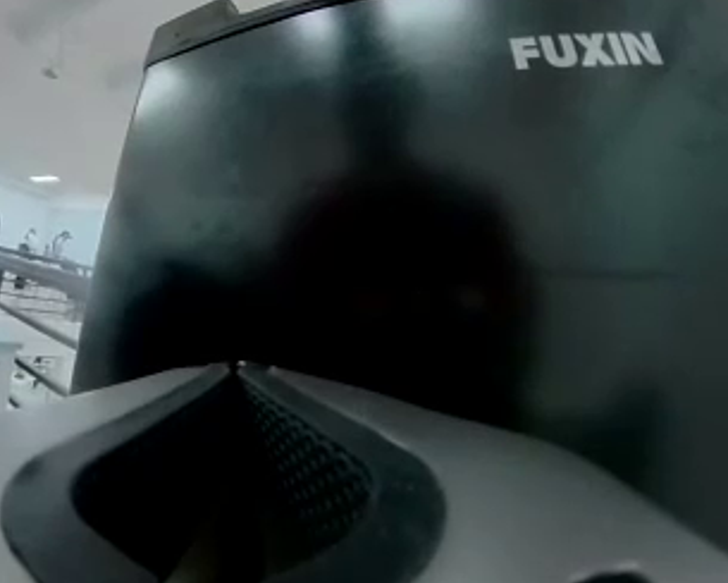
lens-to-spot at (89, 63) distance	3.20 metres
camera range to the spot at (251, 1)	2.68 metres
lens-to-spot at (122, 22) distance	2.65 metres
